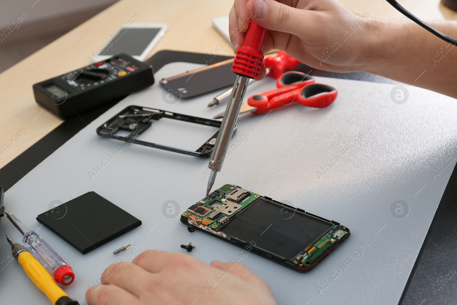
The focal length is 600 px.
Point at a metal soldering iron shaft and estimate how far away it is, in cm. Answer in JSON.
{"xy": [226, 128], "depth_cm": 46.5}
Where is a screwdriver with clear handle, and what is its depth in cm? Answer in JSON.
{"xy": [44, 253], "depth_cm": 43.7}
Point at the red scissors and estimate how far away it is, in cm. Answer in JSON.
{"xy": [290, 94], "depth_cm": 62.3}
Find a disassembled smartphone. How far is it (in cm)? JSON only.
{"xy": [265, 227], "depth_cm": 44.7}
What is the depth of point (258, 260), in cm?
43.0
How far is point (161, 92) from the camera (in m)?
0.673
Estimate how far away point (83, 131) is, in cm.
59.8
